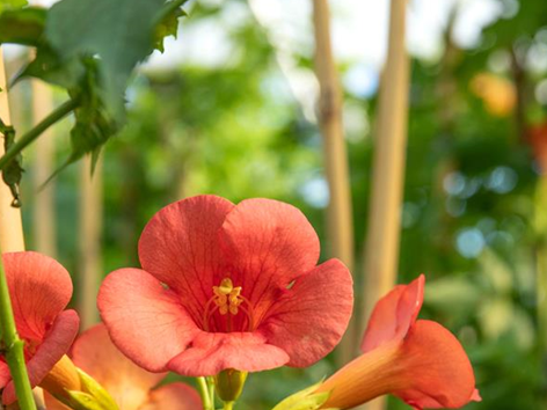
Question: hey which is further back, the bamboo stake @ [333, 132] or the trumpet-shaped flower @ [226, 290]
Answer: bamboo stake

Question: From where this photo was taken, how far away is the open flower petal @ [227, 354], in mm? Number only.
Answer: 442

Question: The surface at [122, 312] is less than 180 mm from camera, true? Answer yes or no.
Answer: no

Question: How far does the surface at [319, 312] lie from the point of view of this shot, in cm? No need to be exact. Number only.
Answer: 45

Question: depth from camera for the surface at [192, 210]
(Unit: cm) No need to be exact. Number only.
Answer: 47

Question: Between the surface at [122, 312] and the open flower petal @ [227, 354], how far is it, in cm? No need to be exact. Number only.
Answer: 3

